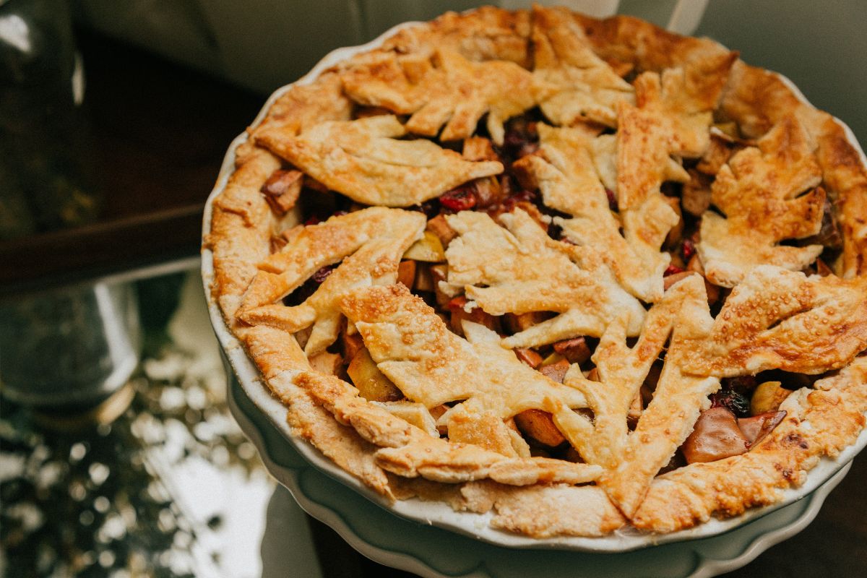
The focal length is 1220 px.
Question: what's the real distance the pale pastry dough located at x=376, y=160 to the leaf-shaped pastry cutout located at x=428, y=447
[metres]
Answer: 0.148 m

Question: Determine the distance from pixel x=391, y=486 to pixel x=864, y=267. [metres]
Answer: 0.220 m

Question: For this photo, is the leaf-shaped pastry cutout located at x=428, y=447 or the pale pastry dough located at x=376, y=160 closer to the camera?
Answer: the leaf-shaped pastry cutout

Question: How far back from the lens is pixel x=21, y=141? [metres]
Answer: 0.629 m

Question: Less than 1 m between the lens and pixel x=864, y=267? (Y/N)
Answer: Y

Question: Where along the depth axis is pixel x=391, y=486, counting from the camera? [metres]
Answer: 0.437 m

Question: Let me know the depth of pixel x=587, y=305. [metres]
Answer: 0.493 m

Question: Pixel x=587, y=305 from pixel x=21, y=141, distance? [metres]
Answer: 0.316 m

